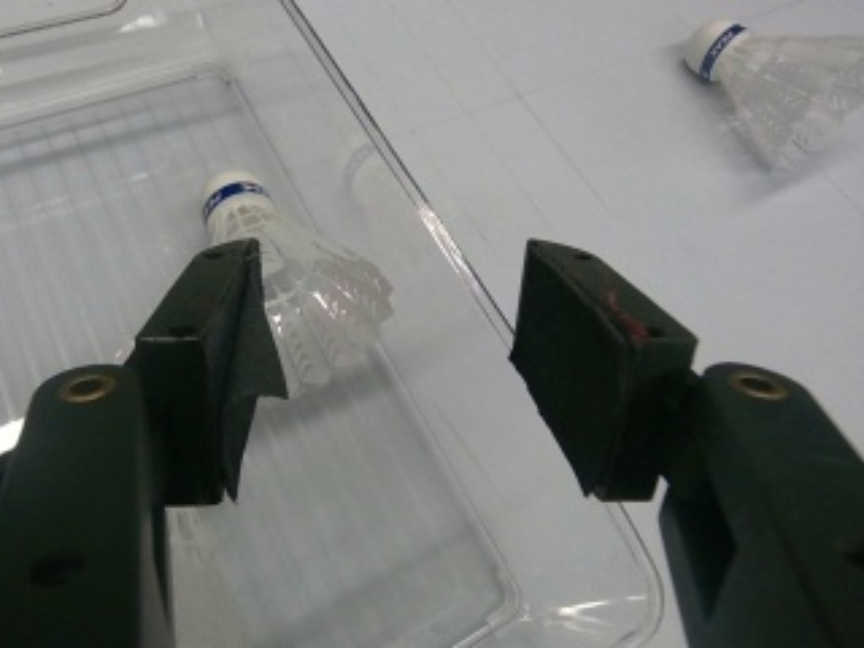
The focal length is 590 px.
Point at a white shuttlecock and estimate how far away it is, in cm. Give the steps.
Pixel: (797, 79)
Edges: (782, 169), (794, 40)
Size in pixels = sqrt((794 - 782)^2 + (169 - 40)^2) = 130 px
Real size ≈ 5.7 cm
Distance from the camera = focal length * real size / size in pixels = 590 * 5.7 / 130 = 25.9 cm
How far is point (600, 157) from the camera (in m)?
0.271
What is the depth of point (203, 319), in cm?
8.2
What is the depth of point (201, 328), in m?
0.080
